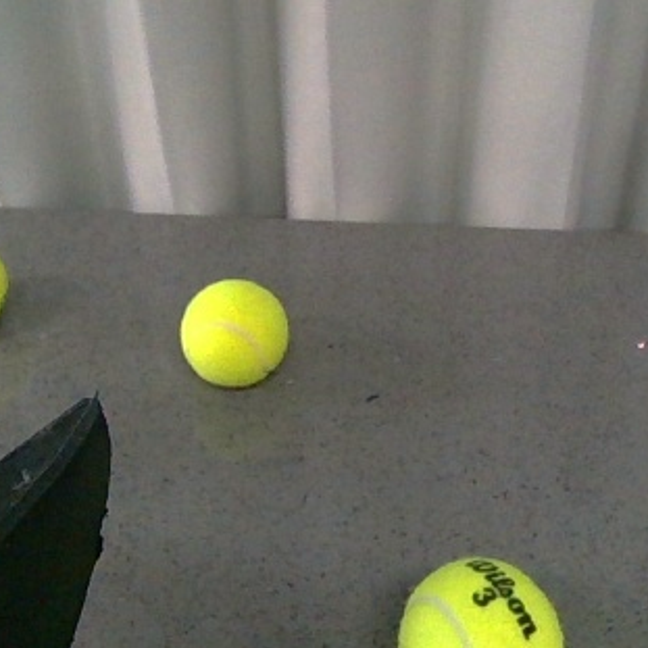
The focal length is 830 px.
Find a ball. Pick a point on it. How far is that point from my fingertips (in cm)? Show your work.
Where the fingertips would meet: at (439, 427), depth: about 10.0 cm
Ball: at (480, 642), depth: about 31.4 cm
Ahead = object depth - fingertip depth = 31.4 - 10.0 = 21.4 cm
Right of the fingertips: about 3.3 cm
Down from the fingertips: about 13.0 cm
Straight-line distance = sqrt(ahead^2 + right^2 + down^2) = sqrt(21.4^2 + 3.3^2 + 13.0^2) = 25.3 cm
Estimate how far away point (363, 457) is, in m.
0.482
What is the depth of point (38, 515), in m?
0.081
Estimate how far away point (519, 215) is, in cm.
72.8
